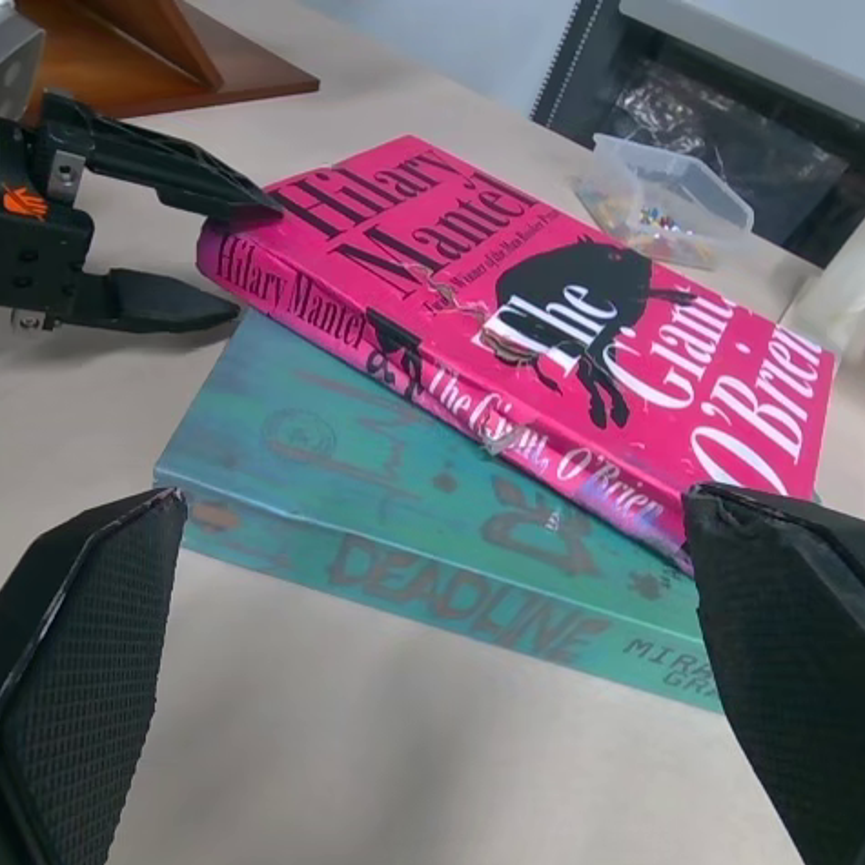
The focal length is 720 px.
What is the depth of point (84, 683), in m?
0.069
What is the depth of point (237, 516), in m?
0.214
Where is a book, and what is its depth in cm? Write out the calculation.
Position in the image: (325, 483)
Edge pixels: (188, 410), (680, 701)
Apparent size = sqrt((680 - 188)**2 + (701 - 410)**2) = 572 px
True size ~ 18.8 cm
Distance = focal length * true size / apparent size = 720 * 18.8 / 572 = 23.7 cm
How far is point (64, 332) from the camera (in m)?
0.286
